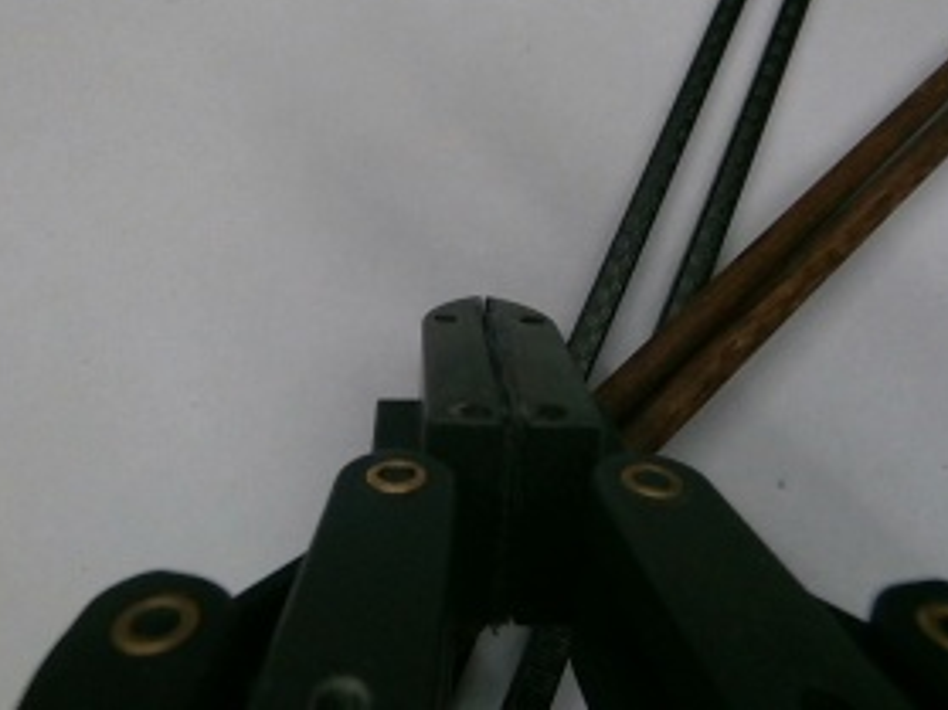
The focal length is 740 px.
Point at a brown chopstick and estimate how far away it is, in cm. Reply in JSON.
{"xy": [701, 348], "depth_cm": 11.9}
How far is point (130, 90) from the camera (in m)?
0.144
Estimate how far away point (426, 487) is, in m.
0.065
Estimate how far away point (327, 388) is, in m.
0.120
